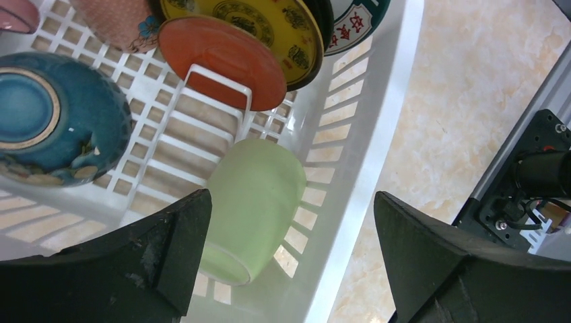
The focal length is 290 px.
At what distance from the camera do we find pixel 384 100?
205 millimetres

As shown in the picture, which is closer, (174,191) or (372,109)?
(372,109)

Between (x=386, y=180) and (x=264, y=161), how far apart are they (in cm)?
19.4

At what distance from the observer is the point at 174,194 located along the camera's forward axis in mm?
256

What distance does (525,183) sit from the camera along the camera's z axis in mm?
381

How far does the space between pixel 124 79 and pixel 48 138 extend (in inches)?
3.94

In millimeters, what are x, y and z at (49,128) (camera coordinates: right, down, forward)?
(-180, -25, 215)

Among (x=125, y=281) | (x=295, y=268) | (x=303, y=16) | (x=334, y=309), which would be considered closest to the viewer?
(x=125, y=281)

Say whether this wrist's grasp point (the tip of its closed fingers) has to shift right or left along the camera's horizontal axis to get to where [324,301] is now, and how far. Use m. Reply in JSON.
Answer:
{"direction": "right", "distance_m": 0.023}

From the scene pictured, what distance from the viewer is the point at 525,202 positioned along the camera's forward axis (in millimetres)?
398

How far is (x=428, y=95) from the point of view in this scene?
1.261 ft

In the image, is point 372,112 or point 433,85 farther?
point 433,85

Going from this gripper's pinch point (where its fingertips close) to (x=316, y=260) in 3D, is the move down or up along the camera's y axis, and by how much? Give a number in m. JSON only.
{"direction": "down", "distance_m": 0.050}

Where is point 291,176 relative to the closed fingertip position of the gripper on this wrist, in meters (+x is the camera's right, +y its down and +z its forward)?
(0.001, -0.007, 0.093)

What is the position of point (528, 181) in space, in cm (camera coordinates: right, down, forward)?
(31.2, 2.6, 37.6)

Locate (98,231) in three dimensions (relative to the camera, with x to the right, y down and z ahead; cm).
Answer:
(-16.3, 5.9, 24.5)

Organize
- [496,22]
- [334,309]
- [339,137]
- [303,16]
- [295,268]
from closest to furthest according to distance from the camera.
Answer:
[303,16] < [295,268] < [339,137] < [334,309] < [496,22]

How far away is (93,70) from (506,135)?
1.677ft

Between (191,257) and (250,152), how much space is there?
0.421ft

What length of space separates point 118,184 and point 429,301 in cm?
29.1

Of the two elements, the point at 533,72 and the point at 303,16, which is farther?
the point at 533,72

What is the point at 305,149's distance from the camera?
1.044 ft

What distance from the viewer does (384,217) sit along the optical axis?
0.428 ft

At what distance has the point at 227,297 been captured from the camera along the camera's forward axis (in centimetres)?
22.0

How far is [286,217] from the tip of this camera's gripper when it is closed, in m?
0.08

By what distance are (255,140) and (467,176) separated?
0.31 m

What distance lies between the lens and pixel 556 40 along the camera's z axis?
0.44 metres
